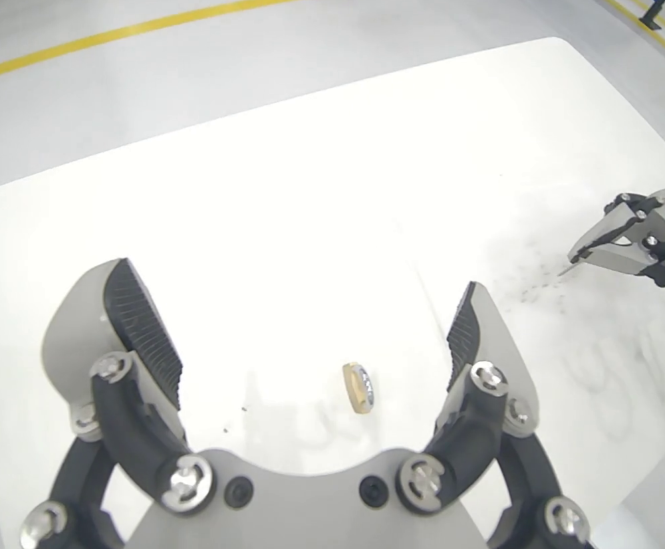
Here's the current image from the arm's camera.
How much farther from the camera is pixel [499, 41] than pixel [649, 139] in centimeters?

about 123.9 cm

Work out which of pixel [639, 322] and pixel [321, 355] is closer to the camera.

pixel [321, 355]

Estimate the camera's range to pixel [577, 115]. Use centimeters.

about 50.2 cm

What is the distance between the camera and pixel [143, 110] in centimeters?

about 131.0 cm

